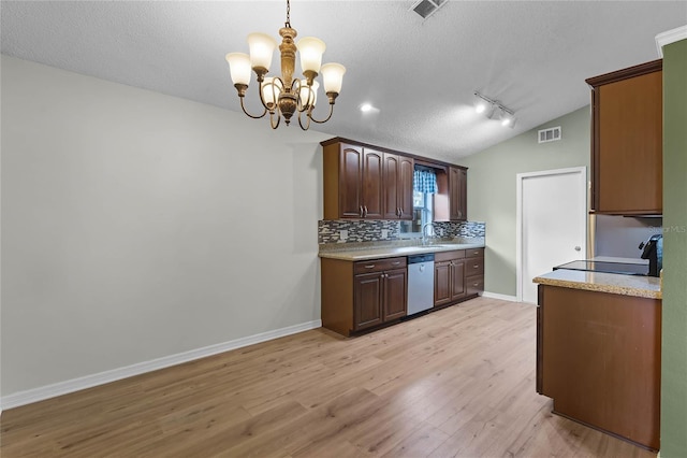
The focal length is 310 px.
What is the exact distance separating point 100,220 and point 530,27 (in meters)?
3.84

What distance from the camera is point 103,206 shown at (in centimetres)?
251

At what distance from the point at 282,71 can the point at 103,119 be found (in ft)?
5.63

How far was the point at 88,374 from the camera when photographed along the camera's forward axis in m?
2.46

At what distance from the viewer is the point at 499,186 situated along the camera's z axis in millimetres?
5207

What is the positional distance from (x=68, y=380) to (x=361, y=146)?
3.50m

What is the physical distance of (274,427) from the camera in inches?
77.2

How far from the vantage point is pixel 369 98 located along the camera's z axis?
3.37 metres

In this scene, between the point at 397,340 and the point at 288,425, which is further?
the point at 397,340

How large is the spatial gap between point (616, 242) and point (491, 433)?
110 inches

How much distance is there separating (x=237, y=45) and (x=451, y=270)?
3.94 meters

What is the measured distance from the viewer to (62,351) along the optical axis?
2.36 m

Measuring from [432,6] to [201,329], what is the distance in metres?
3.32

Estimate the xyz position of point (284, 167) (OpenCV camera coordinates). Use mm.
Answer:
(-665, -701, 3543)

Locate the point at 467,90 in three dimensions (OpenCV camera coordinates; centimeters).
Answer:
(139, -154, 349)

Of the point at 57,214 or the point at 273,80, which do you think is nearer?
the point at 273,80

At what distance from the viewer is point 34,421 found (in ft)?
6.64

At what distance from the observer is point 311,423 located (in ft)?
6.56

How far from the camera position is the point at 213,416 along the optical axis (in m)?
2.08

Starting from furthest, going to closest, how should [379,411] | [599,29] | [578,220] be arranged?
[578,220]
[599,29]
[379,411]

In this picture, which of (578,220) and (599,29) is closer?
(599,29)

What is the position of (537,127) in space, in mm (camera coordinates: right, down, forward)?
(2974, -1557, 4785)

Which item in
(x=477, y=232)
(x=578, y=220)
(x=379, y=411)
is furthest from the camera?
(x=477, y=232)
